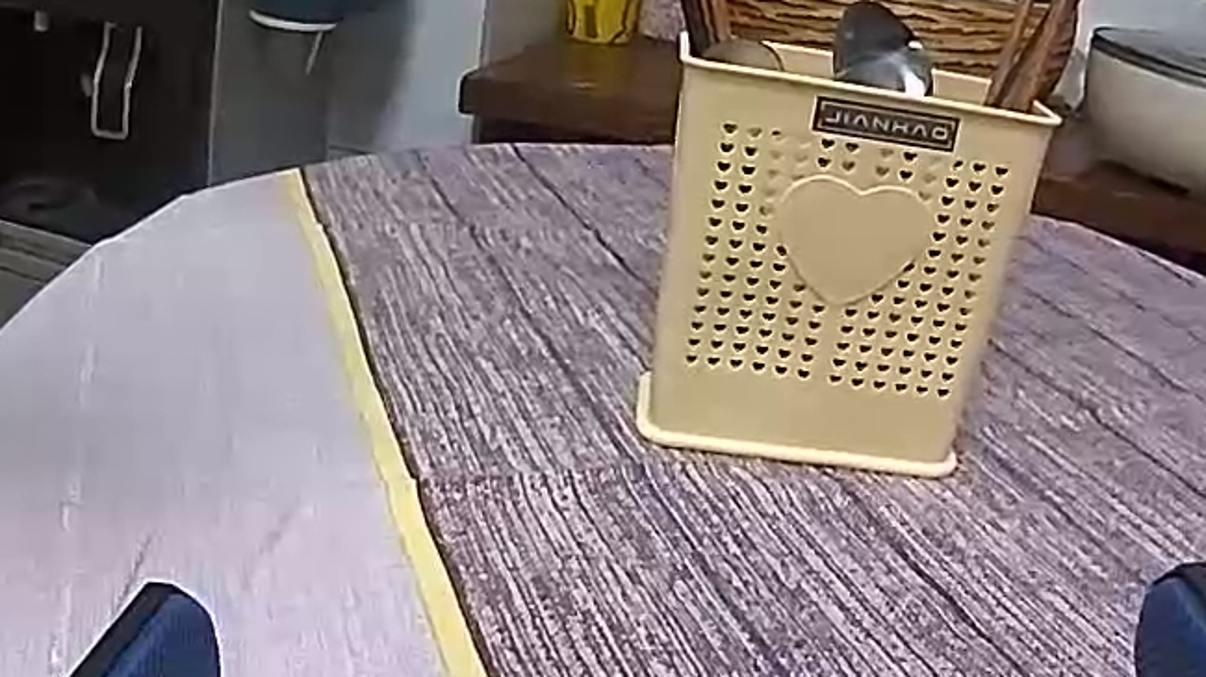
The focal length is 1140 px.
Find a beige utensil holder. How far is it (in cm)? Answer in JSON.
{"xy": [839, 229], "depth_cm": 41.8}
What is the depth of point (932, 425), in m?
0.450
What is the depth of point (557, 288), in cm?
58.1
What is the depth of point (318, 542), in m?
0.351
